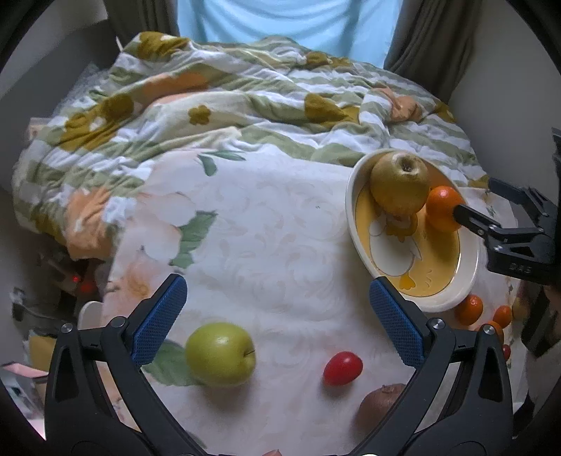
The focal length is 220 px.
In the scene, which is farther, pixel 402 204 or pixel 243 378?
pixel 402 204

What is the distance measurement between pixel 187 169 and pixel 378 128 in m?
0.489

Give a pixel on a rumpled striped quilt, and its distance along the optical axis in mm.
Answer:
(245, 116), 556 mm

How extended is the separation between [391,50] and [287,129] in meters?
1.037

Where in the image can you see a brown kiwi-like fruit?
(380, 403)

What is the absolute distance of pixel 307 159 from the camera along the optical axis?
1.641 feet

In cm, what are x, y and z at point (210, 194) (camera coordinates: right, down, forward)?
(-7.6, -2.3, 23.2)

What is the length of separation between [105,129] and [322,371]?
87.7cm

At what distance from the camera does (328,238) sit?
216mm

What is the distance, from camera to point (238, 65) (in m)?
0.625

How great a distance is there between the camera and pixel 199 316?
0.171 m

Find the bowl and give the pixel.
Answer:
(470, 281)

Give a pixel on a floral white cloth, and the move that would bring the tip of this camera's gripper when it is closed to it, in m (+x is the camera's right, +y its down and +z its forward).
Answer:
(267, 246), offset (-0.012, -0.005, 0.078)

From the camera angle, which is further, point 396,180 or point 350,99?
point 350,99

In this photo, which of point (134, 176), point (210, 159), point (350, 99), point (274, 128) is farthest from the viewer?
point (350, 99)

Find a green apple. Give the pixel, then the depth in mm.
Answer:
(220, 354), 119 mm

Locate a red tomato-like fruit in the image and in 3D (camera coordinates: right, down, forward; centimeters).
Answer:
[342, 368], at (5.1, 12.4, 13.7)

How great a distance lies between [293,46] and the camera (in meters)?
0.814

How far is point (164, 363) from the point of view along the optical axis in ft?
0.474

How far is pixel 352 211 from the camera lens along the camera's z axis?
0.633 ft

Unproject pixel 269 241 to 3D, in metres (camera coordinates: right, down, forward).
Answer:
(-0.009, 0.026, 0.211)

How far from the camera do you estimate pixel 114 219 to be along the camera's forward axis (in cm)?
40.3

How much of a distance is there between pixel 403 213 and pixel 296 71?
0.831m
